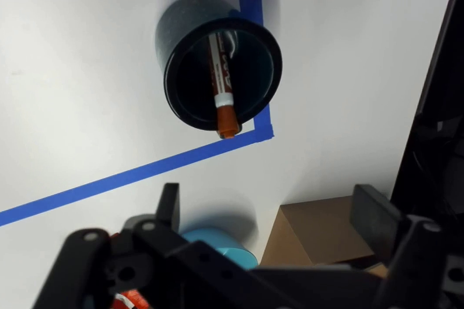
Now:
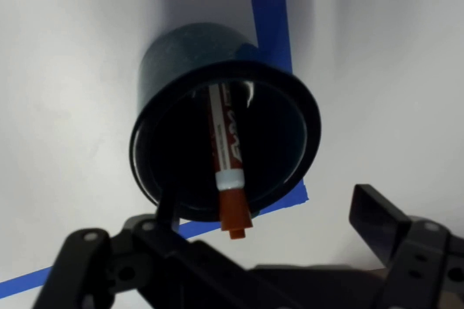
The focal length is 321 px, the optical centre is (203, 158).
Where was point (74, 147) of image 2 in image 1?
[104, 88]
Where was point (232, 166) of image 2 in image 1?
[225, 91]
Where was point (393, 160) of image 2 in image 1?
[337, 104]
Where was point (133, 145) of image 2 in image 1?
[167, 71]
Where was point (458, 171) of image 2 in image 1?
[385, 115]
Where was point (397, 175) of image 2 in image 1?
[340, 117]
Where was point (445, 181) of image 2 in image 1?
[376, 122]
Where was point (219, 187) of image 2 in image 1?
[217, 105]
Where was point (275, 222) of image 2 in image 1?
[251, 154]
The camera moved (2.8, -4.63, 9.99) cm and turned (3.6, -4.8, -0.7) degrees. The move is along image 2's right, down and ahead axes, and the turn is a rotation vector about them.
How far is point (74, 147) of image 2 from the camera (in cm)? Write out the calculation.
Same point in image 1: (104, 88)
Lens distortion: small
Corrected for the turn = (104, 88) rotated by (-3.6, 4.8, 0.7) degrees = (134, 109)
Disparity in x = 134 − 74 = 60 px
Pixels from centre = 134 − 203 = -69 px
Depth = (focal length × move right − pixels from centre × move ahead) ÷ disparity = (321 × 2.8 − (-69) × 9.99) ÷ 60 = (898.8 − (-689.31)) ÷ 60 = 1588.11 ÷ 60 = 26.5 cm
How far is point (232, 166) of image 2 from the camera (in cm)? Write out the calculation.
Same point in image 1: (225, 91)
Lens distortion: small
Corrected for the turn = (225, 91) rotated by (-3.6, 4.8, 0.7) degrees = (253, 112)
Disparity in y = 112 − 166 = -54 px
Pixels from centre = 112 − 158 = -46 px
Depth = (focal length × move down − pixels from centre × move ahead) ÷ disparity = (321 × (-4.63) − (-46) × 9.99) ÷ (-54) = (-1486.23 − (-459.54)) ÷ (-54) = -1026.69 ÷ (-54) = 19.0 cm
